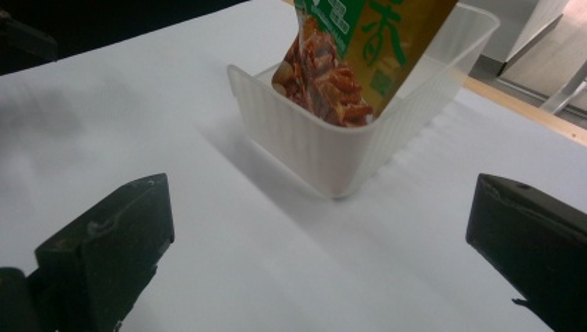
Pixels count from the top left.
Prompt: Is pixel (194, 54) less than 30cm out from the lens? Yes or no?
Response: No.

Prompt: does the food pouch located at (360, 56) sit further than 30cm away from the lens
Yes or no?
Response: No.

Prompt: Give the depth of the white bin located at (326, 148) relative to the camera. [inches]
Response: About 8.0in.

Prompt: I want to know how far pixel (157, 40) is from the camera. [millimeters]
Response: About 446mm.

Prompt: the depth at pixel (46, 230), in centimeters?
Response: About 24.3cm.

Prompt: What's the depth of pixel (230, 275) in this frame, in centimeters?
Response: About 21.8cm.

